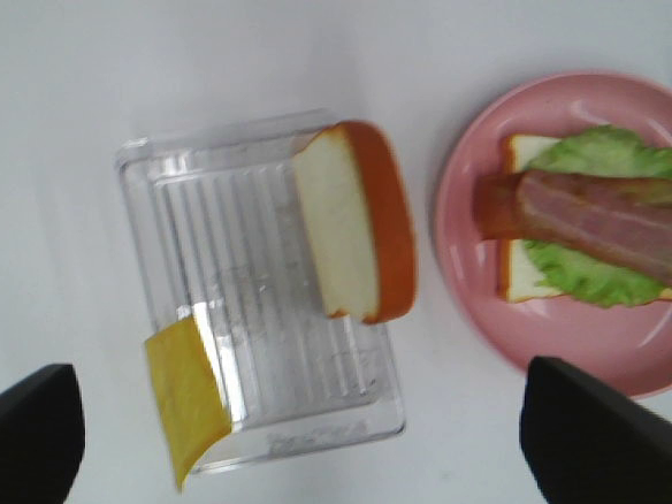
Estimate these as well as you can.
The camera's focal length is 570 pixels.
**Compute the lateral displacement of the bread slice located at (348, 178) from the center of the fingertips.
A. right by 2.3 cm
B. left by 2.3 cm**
A

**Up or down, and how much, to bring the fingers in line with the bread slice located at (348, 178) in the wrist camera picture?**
up by 1.3 cm

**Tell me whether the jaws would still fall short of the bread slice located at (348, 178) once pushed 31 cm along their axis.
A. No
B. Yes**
A

